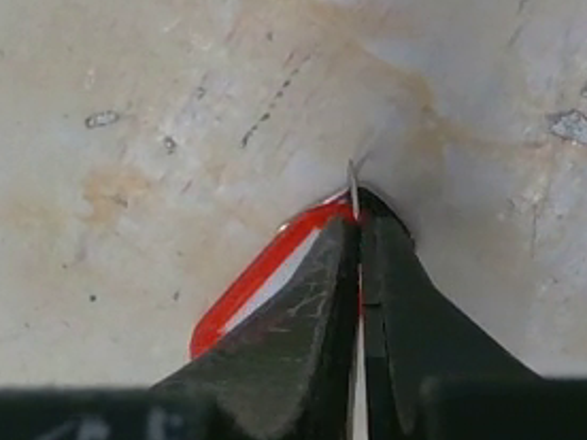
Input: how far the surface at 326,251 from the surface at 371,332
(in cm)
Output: 2.9
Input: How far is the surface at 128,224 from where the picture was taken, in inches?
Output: 6.5
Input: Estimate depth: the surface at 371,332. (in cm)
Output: 9.4
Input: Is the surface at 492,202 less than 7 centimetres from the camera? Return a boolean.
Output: False
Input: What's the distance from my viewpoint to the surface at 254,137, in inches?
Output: 6.1
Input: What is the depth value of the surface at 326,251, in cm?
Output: 12.3
